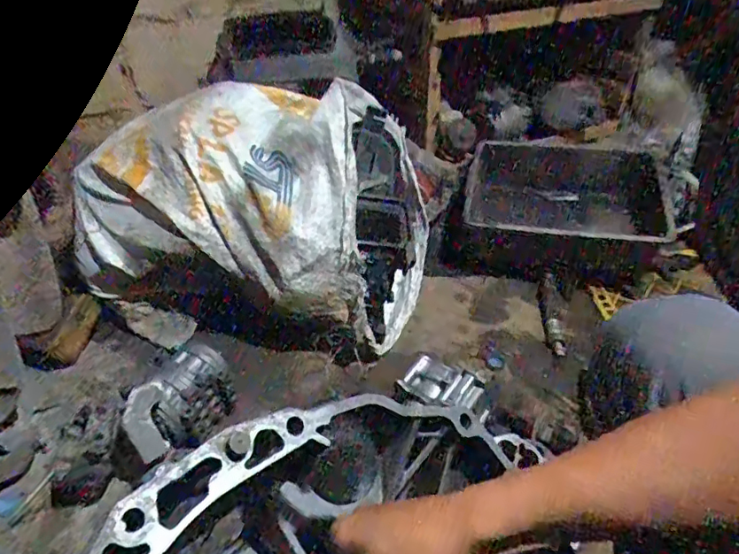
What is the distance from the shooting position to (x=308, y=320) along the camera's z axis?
3.003 feet

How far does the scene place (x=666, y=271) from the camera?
0.979m

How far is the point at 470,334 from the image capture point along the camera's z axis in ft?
3.395

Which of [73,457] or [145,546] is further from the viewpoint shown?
[73,457]

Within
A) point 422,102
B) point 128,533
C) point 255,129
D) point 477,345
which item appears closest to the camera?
point 128,533

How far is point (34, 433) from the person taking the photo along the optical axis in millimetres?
826

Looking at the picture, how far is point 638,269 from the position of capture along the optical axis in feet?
3.246

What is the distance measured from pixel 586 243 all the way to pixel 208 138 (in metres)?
0.686

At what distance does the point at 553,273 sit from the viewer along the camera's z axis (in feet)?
3.415

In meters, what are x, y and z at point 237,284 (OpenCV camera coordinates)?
(-0.217, 0.012, 0.897)

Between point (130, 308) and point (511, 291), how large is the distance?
71.7 centimetres

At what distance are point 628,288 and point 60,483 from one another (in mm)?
1016

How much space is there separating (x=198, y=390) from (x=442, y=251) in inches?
21.77

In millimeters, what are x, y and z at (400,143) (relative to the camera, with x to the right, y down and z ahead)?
(57, -251, 1022)

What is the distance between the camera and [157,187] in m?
0.874

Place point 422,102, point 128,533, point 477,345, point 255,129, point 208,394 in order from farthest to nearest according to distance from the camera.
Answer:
point 422,102
point 477,345
point 255,129
point 208,394
point 128,533

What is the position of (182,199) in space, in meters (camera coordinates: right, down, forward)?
(-0.296, -0.123, 0.863)

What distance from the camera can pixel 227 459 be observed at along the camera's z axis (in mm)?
343

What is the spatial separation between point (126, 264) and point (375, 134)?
0.490m

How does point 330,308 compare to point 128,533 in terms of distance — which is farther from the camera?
point 330,308

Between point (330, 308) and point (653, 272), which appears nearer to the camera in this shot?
point (330, 308)

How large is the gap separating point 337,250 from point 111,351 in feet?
1.468

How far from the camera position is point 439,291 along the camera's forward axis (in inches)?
42.38
